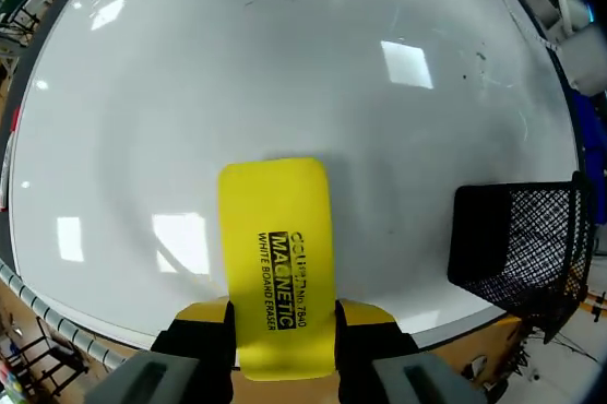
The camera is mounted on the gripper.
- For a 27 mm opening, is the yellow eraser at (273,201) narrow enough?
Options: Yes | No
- No
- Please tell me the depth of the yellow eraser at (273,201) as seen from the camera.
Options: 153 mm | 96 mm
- 96 mm
